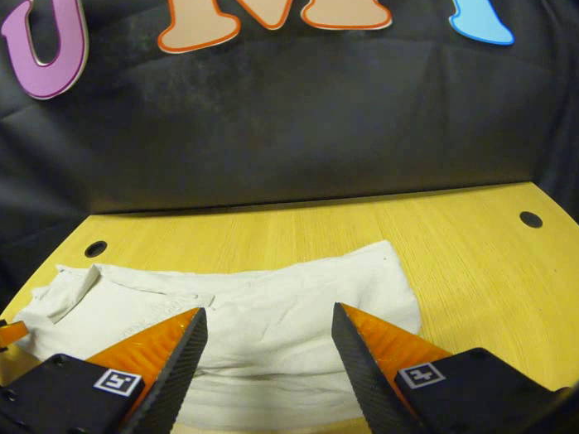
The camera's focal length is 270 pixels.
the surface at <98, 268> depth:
36.6 cm
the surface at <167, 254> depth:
41.2 cm
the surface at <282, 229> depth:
45.0 cm
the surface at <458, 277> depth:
30.4 cm
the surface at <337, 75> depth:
33.4 cm
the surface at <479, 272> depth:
30.1 cm
